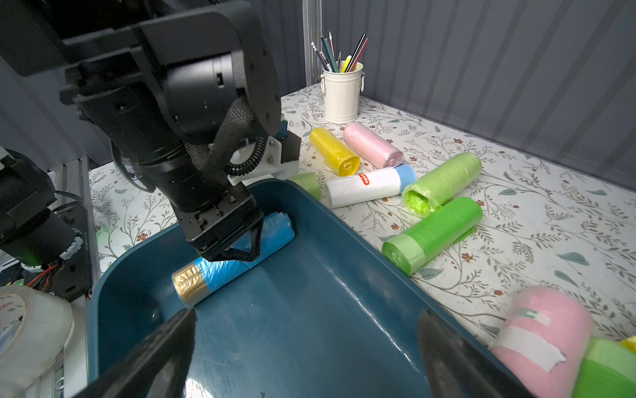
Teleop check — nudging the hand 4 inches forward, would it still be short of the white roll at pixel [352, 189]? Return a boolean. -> True
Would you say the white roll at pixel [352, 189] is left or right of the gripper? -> I'd say right.
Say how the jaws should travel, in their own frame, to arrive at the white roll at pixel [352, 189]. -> It's 2.6 inches right, 2.5 inches down and 10.2 inches forward in the gripper's frame.
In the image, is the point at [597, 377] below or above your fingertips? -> In the image, the point at [597, 377] is below the fingertips.
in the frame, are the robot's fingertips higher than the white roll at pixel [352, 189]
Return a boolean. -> False.
